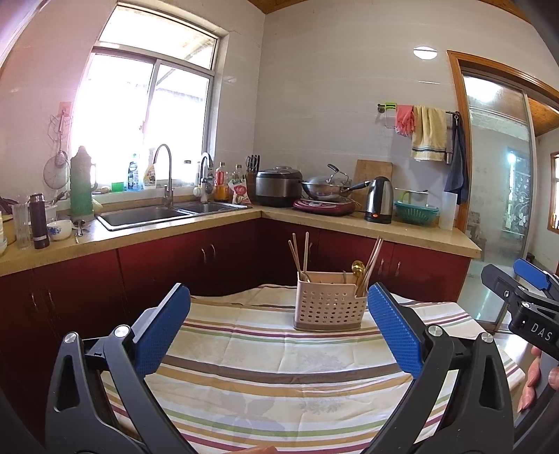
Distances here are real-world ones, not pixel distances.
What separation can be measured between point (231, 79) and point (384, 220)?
163.0 cm

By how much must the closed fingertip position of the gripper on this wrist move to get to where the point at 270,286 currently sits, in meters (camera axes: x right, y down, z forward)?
(-0.036, 0.193, 0.648)

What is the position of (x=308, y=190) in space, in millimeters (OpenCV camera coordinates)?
(167, -205, 1253)

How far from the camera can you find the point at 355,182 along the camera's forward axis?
1.415 meters

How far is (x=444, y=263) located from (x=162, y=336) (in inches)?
39.37

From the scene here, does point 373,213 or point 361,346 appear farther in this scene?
point 373,213

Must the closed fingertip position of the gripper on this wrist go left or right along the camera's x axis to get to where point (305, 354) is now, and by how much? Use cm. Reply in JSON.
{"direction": "right", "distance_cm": 5.7}

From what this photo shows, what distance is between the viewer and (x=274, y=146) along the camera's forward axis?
1.792 metres

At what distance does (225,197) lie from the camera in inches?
56.50

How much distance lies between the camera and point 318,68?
143.2 cm

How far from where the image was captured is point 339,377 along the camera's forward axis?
0.351 meters

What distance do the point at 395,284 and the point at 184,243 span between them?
3.044 ft

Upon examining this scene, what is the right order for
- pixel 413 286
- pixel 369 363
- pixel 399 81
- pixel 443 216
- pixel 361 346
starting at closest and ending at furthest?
pixel 369 363 → pixel 361 346 → pixel 413 286 → pixel 443 216 → pixel 399 81

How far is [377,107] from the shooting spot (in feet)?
4.071

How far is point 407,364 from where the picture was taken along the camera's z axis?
62mm

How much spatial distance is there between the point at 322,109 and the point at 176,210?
4.220 ft

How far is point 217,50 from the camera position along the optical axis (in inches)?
55.21

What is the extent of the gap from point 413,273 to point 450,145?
35.08 inches

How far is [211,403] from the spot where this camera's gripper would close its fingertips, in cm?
34.1

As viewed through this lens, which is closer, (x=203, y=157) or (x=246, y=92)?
(x=203, y=157)

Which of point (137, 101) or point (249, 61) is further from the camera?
point (249, 61)

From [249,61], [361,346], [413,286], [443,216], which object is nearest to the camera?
[361,346]

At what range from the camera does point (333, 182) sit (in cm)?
117.7

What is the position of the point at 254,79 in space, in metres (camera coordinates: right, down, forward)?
(-0.249, -1.408, 1.729)

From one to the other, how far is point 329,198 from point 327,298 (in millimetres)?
803

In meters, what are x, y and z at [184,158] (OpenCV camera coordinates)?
(-0.716, -0.501, 1.446)

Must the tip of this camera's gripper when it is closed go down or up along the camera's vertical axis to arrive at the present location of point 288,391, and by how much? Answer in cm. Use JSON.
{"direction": "down", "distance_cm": 28.1}
